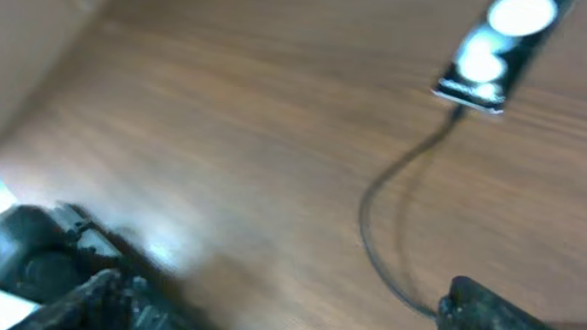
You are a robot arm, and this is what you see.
### Check whether the distance from the camera to pixel column 423, row 250 exceeds 10 in. (yes/no)
yes

### How much farther off is pixel column 132, row 33 than pixel column 499, row 289?
16.7 in

### Distance of pixel column 577, row 6 from the lens?
15.3 in

### please estimate depth for pixel column 234, row 281
16.6 in

### Relative to pixel column 410, row 185, how far back does pixel column 36, row 6 sit?
15.0 in

### Quick check: how far is pixel column 132, row 33 from pixel column 499, row 289?
28.8 in

